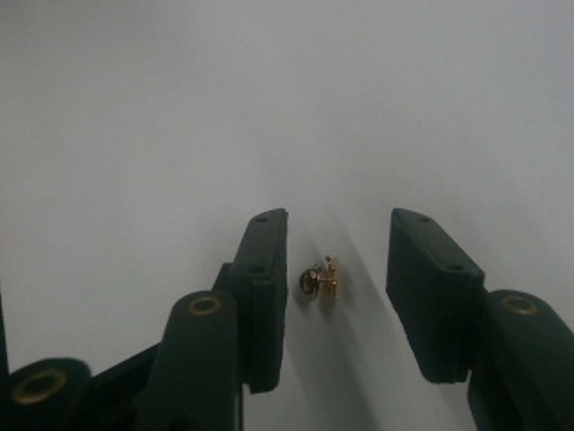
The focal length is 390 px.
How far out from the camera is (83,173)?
13.3cm

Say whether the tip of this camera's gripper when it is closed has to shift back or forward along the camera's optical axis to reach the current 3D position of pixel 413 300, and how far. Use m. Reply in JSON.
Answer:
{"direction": "back", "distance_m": 0.033}

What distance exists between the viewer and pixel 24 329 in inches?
4.52

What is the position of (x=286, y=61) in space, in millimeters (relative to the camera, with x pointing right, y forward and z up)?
(0, 151, 59)

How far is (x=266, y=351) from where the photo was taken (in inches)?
2.45

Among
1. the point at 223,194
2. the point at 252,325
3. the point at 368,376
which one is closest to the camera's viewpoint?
the point at 252,325

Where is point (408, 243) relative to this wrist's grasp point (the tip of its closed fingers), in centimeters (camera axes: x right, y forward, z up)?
(1.4, -3.0, 0.1)

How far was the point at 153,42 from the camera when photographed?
0.507 feet

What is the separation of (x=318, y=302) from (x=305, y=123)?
0.064 metres

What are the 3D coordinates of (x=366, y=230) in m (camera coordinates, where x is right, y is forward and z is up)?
(0.026, 0.125, -0.005)

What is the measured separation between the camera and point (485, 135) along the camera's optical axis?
0.452 ft

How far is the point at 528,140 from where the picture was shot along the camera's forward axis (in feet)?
0.449

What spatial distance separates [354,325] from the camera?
4.50 inches

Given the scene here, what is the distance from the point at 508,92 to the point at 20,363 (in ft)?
0.609

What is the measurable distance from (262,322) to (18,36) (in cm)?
16.4

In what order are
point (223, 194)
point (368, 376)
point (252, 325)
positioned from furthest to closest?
point (223, 194) → point (368, 376) → point (252, 325)

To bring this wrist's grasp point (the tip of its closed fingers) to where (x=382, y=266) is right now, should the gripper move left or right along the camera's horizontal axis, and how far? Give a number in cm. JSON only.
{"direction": "right", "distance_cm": 1.8}

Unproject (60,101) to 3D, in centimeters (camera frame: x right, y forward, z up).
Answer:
(-8.3, 14.4, 4.2)

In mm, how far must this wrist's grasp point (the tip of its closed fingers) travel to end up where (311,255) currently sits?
13

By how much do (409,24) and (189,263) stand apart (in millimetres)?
128

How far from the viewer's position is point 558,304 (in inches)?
4.56

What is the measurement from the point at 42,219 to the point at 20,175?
0.77 inches

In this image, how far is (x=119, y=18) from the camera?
15.9 cm

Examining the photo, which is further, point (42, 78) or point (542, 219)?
point (42, 78)

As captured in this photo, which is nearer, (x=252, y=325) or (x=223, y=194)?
(x=252, y=325)

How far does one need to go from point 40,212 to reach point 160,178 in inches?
1.56

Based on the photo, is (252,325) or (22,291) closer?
(252,325)
